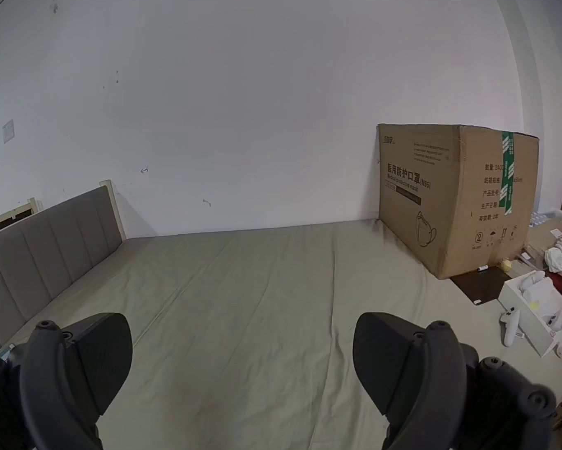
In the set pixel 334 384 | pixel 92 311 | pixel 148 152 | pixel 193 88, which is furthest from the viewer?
pixel 148 152

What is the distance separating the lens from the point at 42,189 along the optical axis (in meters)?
1.062

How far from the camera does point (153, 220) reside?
3.936ft

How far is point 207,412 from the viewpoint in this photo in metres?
0.350

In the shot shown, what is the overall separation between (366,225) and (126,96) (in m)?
1.444

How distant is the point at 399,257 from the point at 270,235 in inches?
23.26

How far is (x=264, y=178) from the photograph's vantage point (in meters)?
1.146

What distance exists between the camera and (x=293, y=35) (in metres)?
0.878

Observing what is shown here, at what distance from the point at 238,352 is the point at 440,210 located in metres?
0.746

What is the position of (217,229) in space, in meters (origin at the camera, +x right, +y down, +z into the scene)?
(-0.344, 0.024, 1.231)

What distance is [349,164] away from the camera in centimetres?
113.9

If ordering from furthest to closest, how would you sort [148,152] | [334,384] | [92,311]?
[148,152] > [92,311] > [334,384]

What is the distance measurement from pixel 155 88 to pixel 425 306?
4.758ft

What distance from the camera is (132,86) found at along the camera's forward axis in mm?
913

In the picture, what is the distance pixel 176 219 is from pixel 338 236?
0.862 metres

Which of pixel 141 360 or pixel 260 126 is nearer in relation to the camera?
pixel 141 360

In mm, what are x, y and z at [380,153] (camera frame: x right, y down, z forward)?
(528, -360, 1121)

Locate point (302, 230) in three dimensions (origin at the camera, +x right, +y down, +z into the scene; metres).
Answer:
(0.109, 0.027, 1.157)

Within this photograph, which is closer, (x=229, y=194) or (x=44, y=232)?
(x=44, y=232)

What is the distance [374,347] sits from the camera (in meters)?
0.084

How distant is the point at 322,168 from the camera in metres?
1.141

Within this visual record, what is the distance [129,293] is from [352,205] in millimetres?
1118

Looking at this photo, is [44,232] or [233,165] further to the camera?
[233,165]
